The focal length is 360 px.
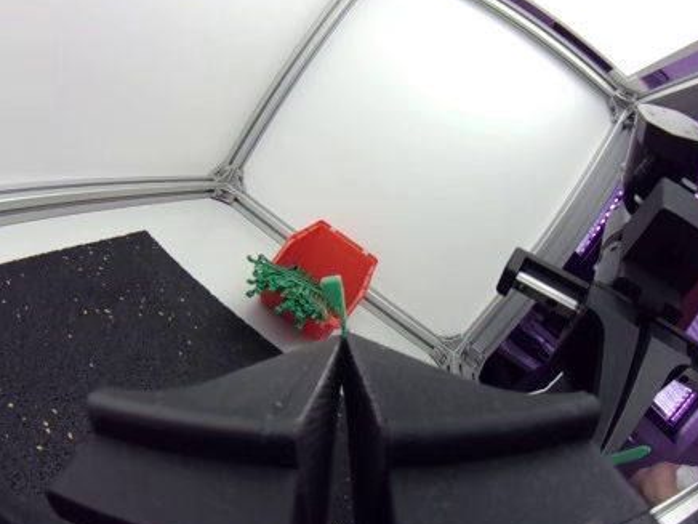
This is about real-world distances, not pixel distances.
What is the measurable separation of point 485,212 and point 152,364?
0.71 m

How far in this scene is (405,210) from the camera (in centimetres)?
80.3

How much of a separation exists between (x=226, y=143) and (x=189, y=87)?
240 mm

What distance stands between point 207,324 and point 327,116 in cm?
56.2

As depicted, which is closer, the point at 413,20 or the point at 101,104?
the point at 101,104

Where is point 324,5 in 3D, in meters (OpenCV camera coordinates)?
(-0.056, -0.599, 0.696)

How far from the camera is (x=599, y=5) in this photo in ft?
1.40

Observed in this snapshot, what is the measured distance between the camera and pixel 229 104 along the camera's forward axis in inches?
27.27

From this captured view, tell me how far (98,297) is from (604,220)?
9.391 ft

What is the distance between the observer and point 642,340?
134mm

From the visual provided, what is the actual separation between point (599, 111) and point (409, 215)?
0.54 metres

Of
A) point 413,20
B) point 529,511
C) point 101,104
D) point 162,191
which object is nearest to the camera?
point 529,511

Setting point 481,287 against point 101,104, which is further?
point 481,287

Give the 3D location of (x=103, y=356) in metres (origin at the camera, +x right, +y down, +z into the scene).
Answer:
(-0.239, 0.096, 0.288)

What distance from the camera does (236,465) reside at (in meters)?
0.04

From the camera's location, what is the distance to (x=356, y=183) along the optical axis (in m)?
0.81

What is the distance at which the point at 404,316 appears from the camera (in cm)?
83.3

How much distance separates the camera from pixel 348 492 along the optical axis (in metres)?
0.34

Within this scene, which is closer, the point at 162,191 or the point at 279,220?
the point at 162,191

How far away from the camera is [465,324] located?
0.83 meters

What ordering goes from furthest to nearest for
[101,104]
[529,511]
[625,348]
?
[101,104] → [625,348] → [529,511]

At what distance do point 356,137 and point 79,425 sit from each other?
748 millimetres

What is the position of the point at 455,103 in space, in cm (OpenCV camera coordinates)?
(23.7, -34.7, 72.2)
